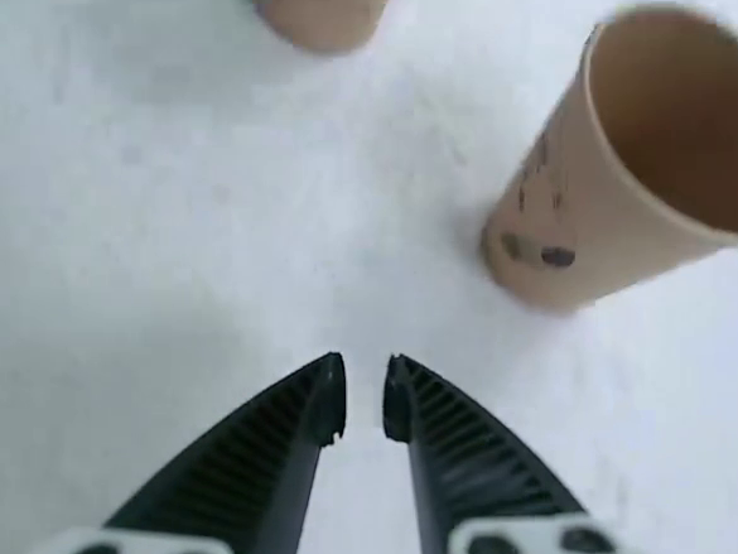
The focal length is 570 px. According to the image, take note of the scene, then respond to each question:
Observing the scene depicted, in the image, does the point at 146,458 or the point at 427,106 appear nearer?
the point at 146,458

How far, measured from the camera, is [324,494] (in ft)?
0.60

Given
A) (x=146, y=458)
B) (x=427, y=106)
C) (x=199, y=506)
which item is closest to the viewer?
(x=199, y=506)

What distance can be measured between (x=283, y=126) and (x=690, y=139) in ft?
0.47

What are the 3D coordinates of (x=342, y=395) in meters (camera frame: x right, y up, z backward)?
(-0.006, -0.027, -0.129)

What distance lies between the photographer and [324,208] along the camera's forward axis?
0.21 m

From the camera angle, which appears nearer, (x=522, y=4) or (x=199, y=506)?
(x=199, y=506)

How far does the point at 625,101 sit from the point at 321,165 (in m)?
0.11

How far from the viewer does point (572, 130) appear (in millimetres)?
158

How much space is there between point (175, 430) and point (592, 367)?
152 mm

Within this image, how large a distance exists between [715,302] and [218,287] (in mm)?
205

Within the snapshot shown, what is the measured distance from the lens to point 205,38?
22.5cm

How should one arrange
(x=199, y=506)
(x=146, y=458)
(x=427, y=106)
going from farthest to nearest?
(x=427, y=106) > (x=146, y=458) > (x=199, y=506)

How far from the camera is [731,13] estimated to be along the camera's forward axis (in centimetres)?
31.5

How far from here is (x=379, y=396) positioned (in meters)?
0.20

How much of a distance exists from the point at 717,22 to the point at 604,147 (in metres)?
0.06

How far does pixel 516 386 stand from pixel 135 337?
133 mm

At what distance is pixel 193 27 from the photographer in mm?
226

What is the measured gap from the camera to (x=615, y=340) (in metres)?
0.23

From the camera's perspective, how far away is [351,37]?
0.22 metres

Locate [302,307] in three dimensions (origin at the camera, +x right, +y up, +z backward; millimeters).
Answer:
(-23, -11, -199)

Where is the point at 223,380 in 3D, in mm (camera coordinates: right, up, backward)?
(-47, -33, -185)

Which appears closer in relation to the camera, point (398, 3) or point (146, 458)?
point (146, 458)
